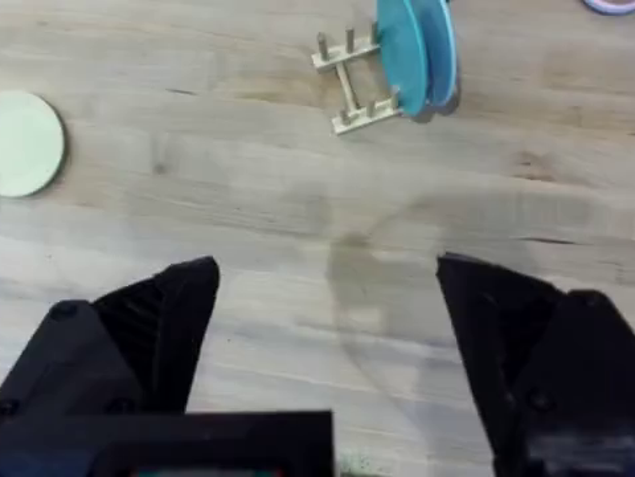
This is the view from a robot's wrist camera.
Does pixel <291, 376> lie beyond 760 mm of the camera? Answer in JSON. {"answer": false}
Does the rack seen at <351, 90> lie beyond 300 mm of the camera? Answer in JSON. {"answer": true}
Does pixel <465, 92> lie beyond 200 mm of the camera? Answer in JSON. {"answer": true}
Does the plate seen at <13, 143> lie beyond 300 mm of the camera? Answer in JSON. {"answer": true}
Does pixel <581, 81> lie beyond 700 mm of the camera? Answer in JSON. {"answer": false}
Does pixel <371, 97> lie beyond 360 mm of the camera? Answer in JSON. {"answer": true}
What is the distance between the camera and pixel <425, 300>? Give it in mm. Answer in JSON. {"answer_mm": 489}
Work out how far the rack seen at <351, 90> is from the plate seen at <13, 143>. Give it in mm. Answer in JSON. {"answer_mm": 371}
